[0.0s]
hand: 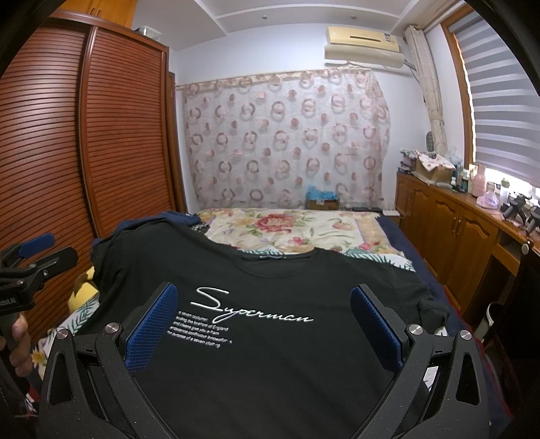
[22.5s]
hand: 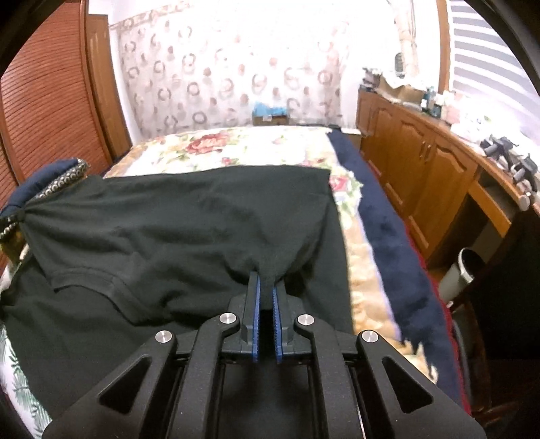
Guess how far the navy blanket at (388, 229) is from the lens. 55 cm
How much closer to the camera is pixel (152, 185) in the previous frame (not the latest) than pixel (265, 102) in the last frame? 54 cm
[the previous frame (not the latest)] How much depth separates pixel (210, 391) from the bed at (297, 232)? 104 cm
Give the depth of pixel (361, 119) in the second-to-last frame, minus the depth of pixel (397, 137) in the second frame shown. 63 cm
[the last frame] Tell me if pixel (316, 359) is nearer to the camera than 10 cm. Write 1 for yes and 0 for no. 1
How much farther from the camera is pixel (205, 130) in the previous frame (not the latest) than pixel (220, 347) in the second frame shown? 203 cm
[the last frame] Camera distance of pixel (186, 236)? 18 cm
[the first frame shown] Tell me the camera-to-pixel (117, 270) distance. 31 cm
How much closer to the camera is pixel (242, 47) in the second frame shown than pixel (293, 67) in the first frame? 34 cm
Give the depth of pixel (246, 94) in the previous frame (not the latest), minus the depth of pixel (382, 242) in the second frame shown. 138 cm
